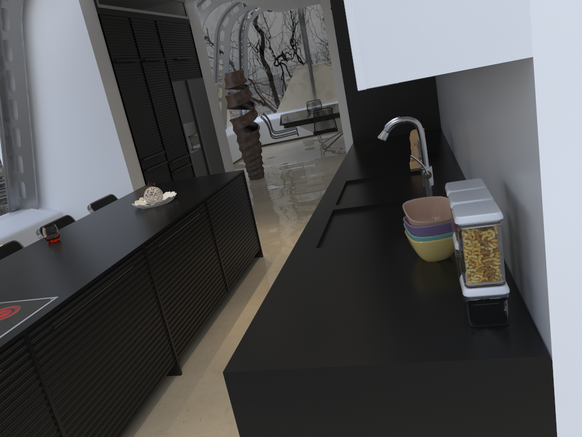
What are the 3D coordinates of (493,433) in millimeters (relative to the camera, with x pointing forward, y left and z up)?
(1248, -502, -531)

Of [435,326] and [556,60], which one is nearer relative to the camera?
[556,60]

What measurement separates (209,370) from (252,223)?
1.84 metres

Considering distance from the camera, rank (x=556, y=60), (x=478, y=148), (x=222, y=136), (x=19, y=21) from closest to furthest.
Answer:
(x=556, y=60) < (x=478, y=148) < (x=19, y=21) < (x=222, y=136)

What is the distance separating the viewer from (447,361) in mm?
1214

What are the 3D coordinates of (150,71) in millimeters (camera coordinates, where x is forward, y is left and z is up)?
(6042, 1679, 1754)

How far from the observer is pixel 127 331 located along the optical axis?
2.59m

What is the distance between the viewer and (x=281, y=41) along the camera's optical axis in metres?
12.3

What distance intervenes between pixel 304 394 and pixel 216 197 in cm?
273

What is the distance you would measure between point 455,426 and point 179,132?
5.83m

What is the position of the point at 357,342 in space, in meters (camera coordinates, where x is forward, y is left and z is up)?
(1.37, -0.18, -0.34)

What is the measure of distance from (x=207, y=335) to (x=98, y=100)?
2.99m

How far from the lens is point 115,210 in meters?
3.89

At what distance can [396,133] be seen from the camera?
473cm

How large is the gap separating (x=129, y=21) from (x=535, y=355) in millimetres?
5726

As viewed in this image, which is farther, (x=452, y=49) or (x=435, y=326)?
(x=435, y=326)

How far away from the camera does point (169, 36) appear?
21.6 feet

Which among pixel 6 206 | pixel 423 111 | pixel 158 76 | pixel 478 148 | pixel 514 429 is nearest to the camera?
pixel 514 429

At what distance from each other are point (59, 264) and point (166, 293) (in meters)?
0.62

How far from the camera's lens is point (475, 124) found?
2.03 meters

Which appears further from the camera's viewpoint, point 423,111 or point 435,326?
point 423,111

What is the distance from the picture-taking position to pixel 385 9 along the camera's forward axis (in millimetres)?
1006

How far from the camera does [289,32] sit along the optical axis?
12.2 metres
